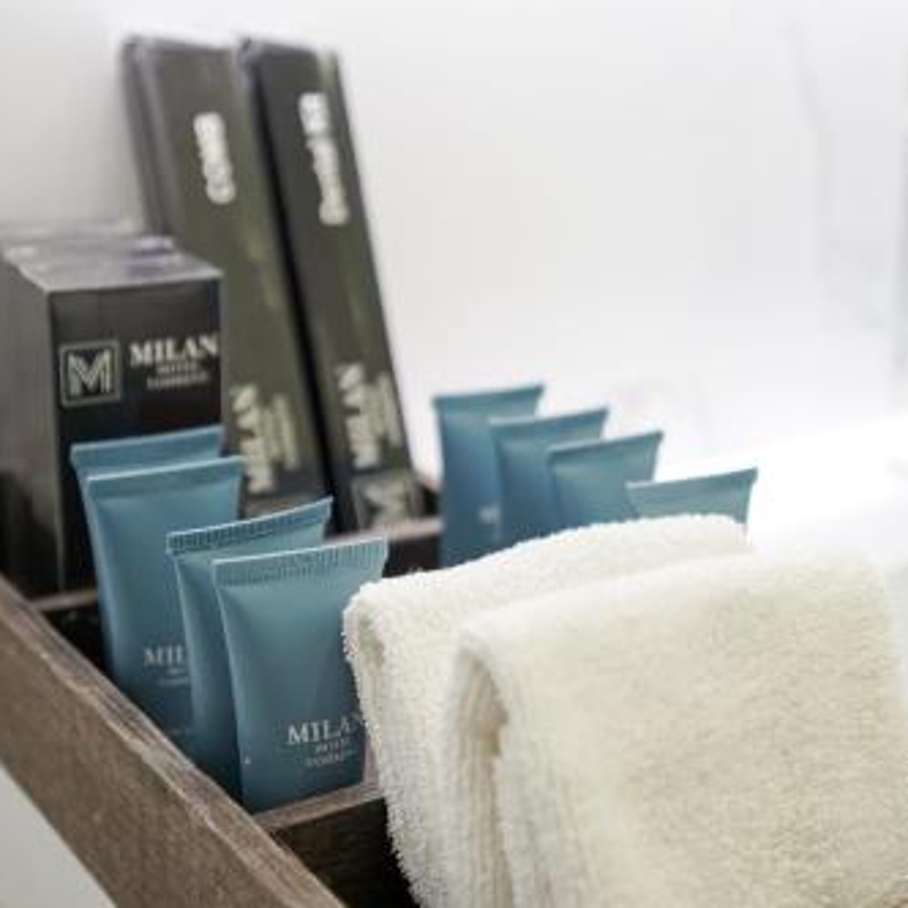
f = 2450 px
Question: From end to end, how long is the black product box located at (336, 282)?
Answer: 17 cm.

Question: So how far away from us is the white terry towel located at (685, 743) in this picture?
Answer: 62 cm.

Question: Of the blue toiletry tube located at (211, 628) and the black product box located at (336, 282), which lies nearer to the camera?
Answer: The blue toiletry tube.

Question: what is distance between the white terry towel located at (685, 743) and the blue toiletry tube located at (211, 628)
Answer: 15 cm.

